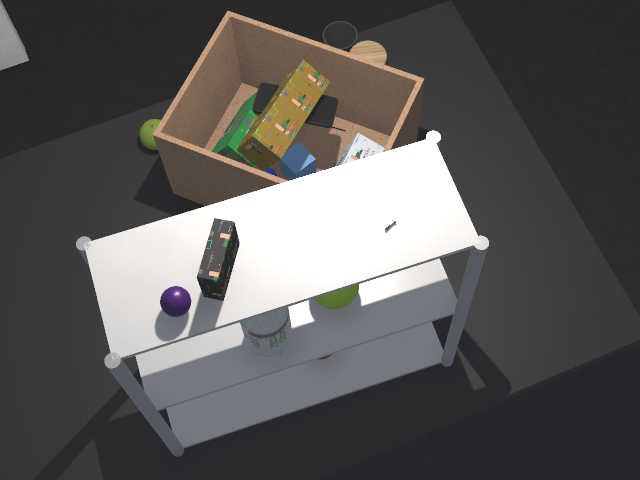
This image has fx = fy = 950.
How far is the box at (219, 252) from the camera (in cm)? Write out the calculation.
Real size ≈ 10.3 cm
Endpoints: (207, 297), (229, 221)
Size in the image = √((229 - 207)² + (297 - 221)²) = 79 px
Depth = focal length × real size / size in the image = 950 × 10.3 / 79 = 123.9 cm
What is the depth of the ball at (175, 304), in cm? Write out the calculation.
Real size ≈ 3.8 cm
Endpoints: (175, 286), (175, 316)
Size in the image = 316 - 286 = 30 px
Depth = focal length × real size / size in the image = 950 × 3.8 / 30 = 120.3 cm
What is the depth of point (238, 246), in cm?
126.5
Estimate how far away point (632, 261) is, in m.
2.556
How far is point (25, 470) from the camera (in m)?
1.652
